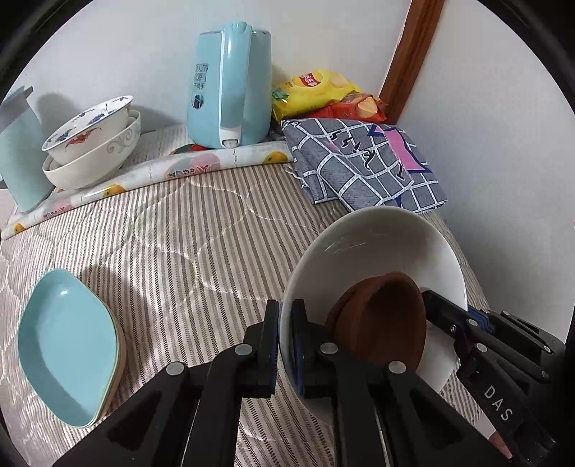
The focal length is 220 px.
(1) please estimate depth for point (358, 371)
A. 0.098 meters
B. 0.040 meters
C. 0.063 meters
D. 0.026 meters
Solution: C.
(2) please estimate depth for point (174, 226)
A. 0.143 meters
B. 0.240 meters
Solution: B.
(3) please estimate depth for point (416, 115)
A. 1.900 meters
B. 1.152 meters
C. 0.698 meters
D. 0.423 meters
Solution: D.
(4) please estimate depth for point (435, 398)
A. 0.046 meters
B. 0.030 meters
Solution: A.
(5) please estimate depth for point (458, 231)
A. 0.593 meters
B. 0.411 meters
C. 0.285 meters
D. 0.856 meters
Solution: B.
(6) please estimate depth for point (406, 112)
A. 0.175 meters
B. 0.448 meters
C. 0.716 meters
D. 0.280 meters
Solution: B.
